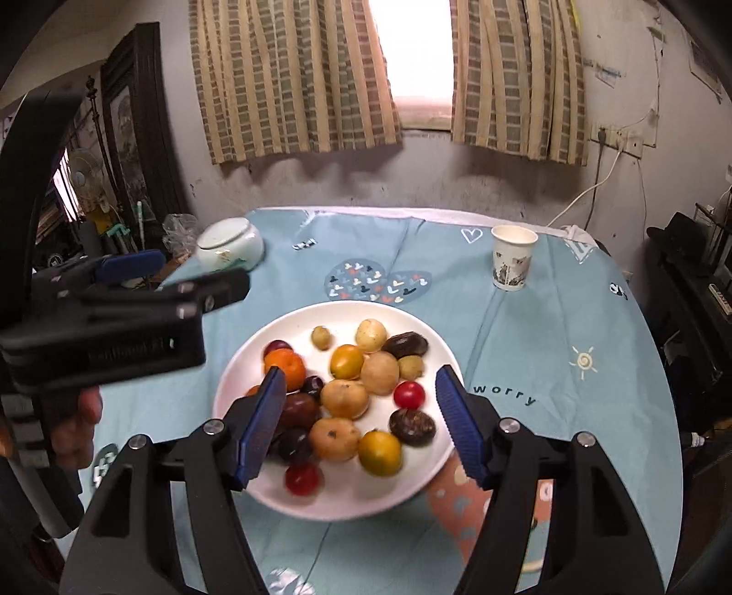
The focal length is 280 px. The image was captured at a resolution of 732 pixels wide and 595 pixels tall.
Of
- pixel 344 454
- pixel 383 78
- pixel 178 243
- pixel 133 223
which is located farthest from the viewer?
pixel 133 223

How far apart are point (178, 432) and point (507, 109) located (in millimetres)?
1002

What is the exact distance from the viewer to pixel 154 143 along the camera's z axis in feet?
3.376

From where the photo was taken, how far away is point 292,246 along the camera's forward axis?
54.3 centimetres

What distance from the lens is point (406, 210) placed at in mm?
608

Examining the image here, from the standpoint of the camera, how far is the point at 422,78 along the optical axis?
74.2cm

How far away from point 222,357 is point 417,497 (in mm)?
291

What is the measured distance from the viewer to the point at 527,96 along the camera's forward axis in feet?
1.756

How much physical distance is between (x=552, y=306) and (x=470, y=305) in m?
0.129

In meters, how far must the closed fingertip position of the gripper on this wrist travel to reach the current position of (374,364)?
0.144

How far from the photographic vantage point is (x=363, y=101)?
0.751 meters

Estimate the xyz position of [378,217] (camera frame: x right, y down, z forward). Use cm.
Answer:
(3.3, -17.4, 58.7)

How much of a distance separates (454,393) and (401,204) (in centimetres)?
106.9

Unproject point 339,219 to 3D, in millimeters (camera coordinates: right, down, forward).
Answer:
(-52, -177, 607)

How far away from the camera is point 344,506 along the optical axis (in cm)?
18.5

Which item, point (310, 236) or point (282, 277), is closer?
point (282, 277)

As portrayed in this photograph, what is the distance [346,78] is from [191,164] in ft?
3.388

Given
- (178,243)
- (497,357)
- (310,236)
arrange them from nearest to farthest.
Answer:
(497,357) < (310,236) < (178,243)

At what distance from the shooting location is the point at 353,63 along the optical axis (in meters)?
0.659

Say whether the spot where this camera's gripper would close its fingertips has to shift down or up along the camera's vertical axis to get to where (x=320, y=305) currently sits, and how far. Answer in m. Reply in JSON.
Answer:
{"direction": "up", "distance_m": 0.028}

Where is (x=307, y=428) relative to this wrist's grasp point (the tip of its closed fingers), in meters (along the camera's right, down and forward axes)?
(-0.050, 0.080, 0.102)

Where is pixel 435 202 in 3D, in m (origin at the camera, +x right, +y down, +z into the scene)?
(0.283, -0.375, 1.026)

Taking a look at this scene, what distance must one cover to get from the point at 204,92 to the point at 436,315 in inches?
52.51

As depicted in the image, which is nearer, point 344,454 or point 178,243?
point 344,454

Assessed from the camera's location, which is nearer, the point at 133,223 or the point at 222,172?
the point at 222,172

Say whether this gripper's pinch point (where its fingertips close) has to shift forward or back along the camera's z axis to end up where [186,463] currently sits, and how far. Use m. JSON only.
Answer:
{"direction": "back", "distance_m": 0.074}

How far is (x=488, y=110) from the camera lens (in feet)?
2.135
